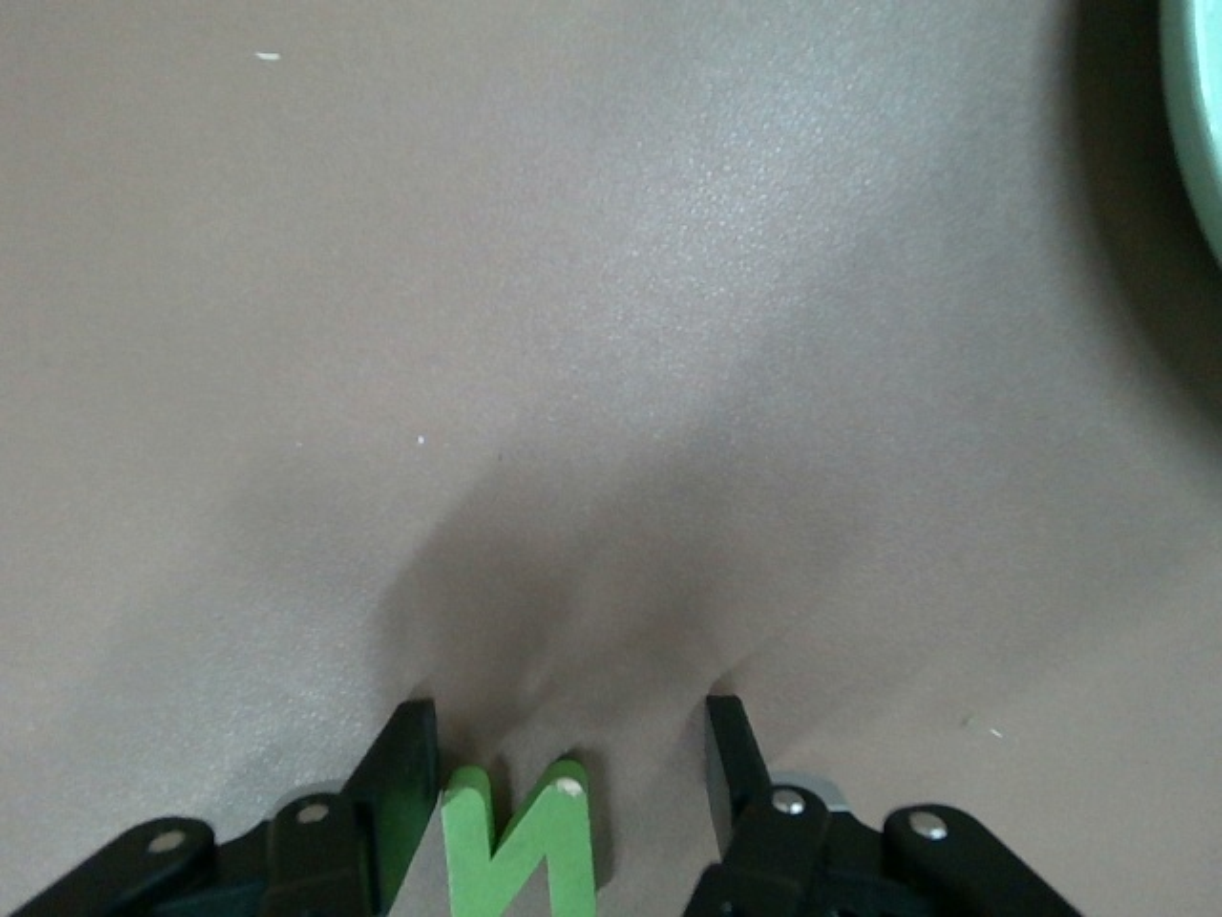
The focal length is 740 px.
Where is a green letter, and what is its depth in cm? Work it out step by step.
Position in the image: (548, 830)
Endpoints: (445, 846), (590, 837)
Size in the image = √((590 − 445)² + (846 − 837)²) = 145 px
Physical size ≈ 2.9 cm
Depth = focal length × physical size ÷ size in the image = 740 × 2.9 ÷ 145 = 14.8 cm
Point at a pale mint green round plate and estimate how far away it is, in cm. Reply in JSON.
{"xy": [1186, 81], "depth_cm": 11.7}
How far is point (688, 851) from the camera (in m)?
0.155
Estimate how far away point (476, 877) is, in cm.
14.9
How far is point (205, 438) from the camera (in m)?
0.151
